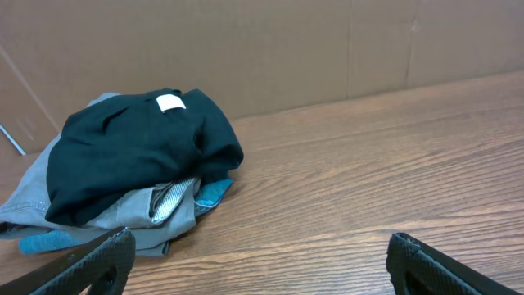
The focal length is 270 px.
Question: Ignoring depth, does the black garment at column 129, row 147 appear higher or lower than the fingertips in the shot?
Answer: higher

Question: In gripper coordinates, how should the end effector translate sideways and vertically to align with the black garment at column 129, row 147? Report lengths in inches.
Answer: left by 5.9 in, down by 2.2 in

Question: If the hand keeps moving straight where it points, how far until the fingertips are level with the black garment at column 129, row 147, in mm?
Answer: 195 mm

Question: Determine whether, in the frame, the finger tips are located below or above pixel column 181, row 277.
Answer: above

